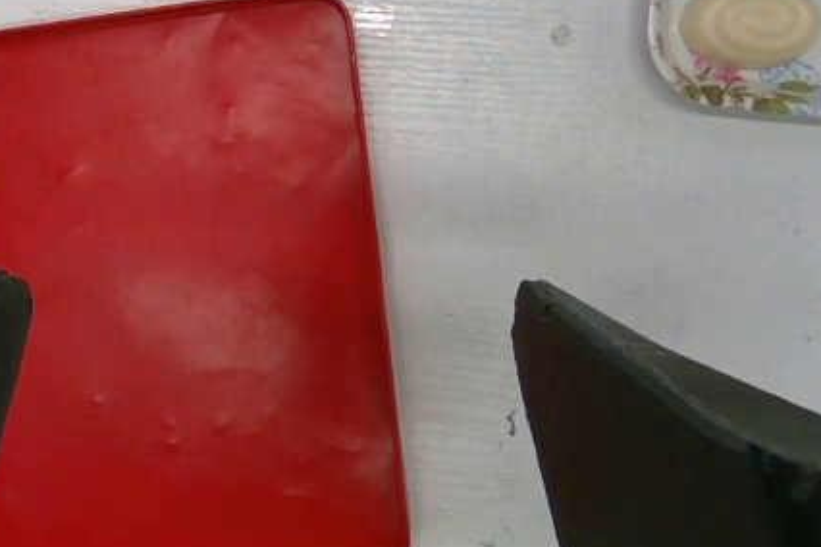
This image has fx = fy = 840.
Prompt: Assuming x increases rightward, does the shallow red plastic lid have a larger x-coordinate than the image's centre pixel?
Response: no

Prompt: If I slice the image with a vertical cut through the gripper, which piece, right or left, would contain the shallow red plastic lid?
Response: left

